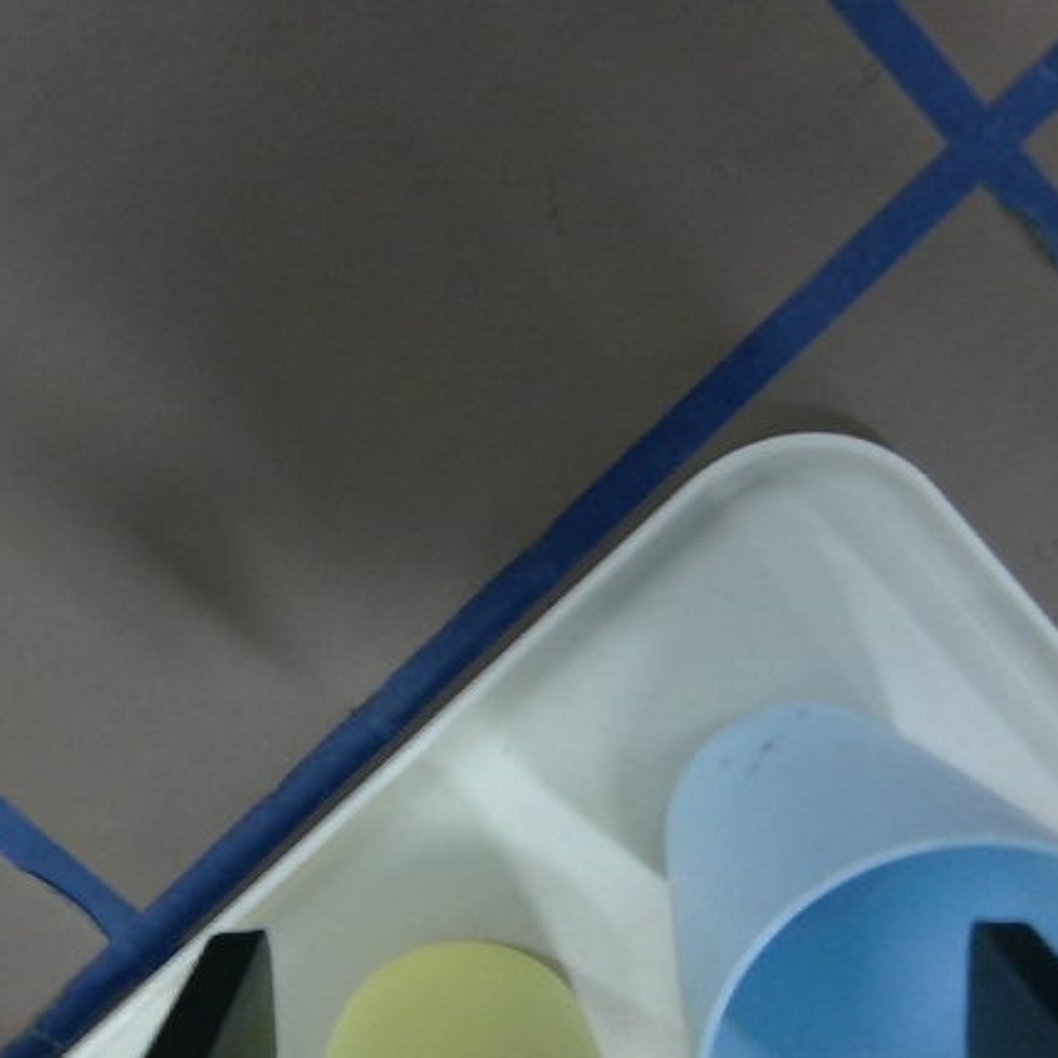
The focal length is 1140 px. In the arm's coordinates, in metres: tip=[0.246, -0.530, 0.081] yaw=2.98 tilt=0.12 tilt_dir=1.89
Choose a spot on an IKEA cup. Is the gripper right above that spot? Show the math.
IKEA cup: pixel (838, 857)
Spot straight below the gripper: (561, 734)
Error right in the image ≈ 0.034 m
Error up in the image ≈ 0.011 m, ignoring height (the point only appears below the landing spot because of the viewpoint)
Image right, in the arm's axes = (cos(yaw), sin(yaw)) = (cos(2.98), sin(2.98)) = (-0.987, 0.161)
Image up, in the arm's axes = (-sin(yaw), cos(yaw)) = (-0.161, -0.987)
Move = error right × image right + error up × image up = 0.034 × (-0.987, 0.161) + 0.011 × (-0.161, -0.987) = (-0.035, -0.005) m
Goal = tip + move = (0.246, -0.530) + (-0.035, -0.005) = (0.211, -0.535) m
Length of the move = √((-0.035)² + (-0.005)²) = 0.035 m
Lined up (within 0.02 m)? 0.035 ≥ 0.02, so no
